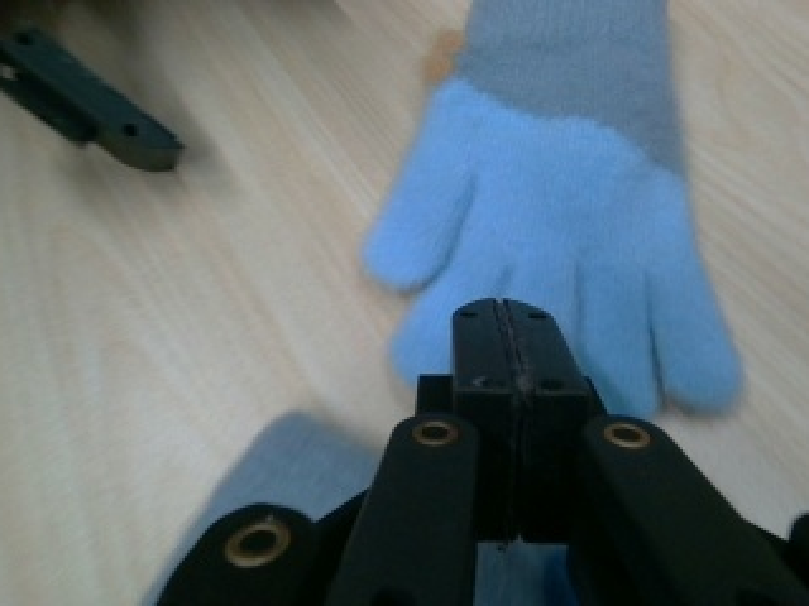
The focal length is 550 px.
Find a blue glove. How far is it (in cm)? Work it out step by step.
Location: (552, 215)
Edge pixels: (383, 208), (688, 208)
Apparent size = 688 - 383 = 305 px
Physical size ≈ 7.4 cm
Depth = focal length · physical size / apparent size = 550 · 7.4 / 305 = 13.3 cm
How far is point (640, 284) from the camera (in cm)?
12.3
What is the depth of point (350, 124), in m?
0.159
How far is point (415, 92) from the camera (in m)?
0.162
